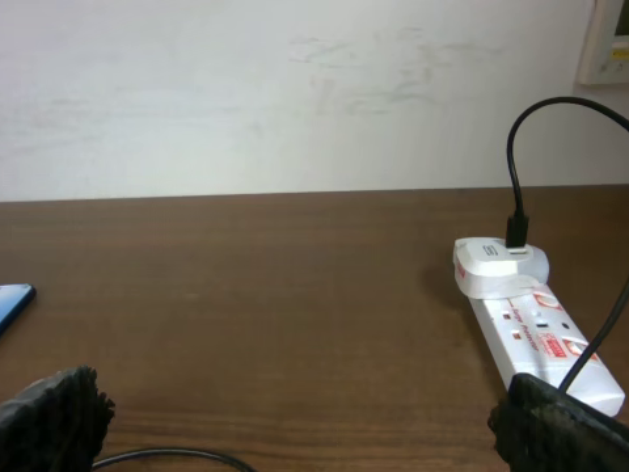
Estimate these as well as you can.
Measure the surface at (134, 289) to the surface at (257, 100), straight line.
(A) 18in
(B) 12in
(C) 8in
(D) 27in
(B)
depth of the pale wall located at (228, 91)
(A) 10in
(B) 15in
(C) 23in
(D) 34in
(C)
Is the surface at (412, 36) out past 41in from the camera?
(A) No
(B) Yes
(A)
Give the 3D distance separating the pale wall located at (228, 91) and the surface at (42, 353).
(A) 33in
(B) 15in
(B)
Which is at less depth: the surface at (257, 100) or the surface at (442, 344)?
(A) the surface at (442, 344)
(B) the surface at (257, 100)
(A)
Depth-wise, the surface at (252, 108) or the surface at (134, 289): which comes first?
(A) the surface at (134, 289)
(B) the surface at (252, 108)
(A)
